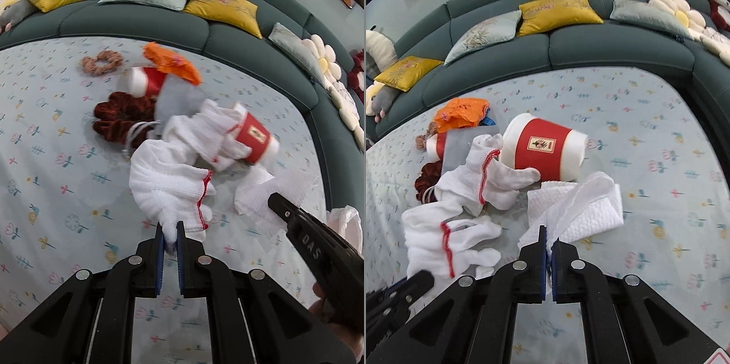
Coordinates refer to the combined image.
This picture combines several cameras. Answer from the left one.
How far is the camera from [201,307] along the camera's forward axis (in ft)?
0.506

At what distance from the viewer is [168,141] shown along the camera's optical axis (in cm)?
16.6

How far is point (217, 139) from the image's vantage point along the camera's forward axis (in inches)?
7.02

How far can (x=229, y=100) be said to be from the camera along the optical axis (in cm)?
27.7

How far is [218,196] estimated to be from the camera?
0.205m

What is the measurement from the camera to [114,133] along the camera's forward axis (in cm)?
17.1

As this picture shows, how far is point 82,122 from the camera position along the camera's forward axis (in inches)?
7.32

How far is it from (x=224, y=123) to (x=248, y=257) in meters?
0.162

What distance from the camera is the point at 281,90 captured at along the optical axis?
67.4 centimetres

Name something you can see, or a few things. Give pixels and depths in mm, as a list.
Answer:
- white knit glove (167, 182): 128 mm

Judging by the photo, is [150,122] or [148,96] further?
[148,96]

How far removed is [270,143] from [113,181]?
208 millimetres

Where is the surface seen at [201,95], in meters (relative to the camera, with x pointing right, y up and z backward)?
(0.026, 0.112, -0.202)

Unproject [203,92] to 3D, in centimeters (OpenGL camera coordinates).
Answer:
(2.9, 11.9, -20.7)

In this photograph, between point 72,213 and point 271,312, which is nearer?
point 271,312

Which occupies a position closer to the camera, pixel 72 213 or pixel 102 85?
pixel 72 213

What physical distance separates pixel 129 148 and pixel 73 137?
0.256 feet

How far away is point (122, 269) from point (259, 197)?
0.160m
